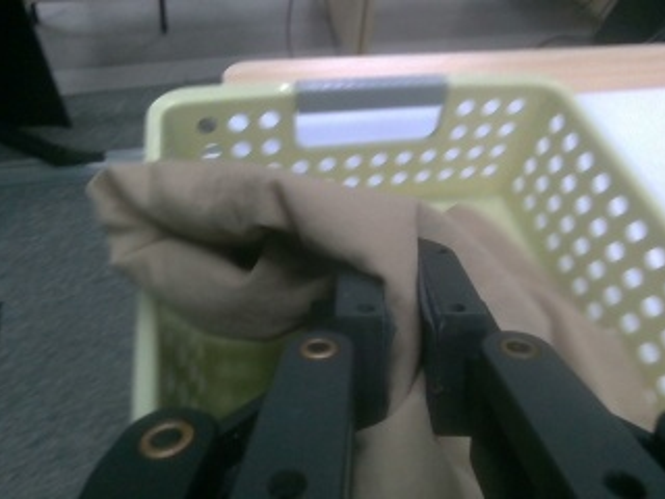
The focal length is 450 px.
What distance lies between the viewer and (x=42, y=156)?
1071 millimetres

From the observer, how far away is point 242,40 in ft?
4.961

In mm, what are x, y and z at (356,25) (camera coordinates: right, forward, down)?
(79, 1454, -724)

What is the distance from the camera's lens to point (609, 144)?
21.0cm

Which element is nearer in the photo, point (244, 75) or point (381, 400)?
point (381, 400)

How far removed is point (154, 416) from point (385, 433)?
1.56 inches

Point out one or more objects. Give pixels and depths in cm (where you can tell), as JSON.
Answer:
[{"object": "basket", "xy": [572, 198], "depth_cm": 23.1}, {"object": "tan cloth", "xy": [252, 240]}]

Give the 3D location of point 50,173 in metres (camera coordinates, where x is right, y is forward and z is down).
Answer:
(-0.687, 1.123, -0.186)

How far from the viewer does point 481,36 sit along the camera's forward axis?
1.694m

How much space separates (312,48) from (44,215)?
957 mm

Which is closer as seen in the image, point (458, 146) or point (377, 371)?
point (377, 371)

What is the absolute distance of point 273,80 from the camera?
14.96 inches

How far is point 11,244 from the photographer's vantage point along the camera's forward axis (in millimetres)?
1014

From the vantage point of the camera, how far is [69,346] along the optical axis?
0.899m

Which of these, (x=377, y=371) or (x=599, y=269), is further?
(x=599, y=269)

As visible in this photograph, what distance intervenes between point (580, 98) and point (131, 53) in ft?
4.739

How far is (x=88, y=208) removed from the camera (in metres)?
1.074

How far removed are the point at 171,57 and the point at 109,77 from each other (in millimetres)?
200
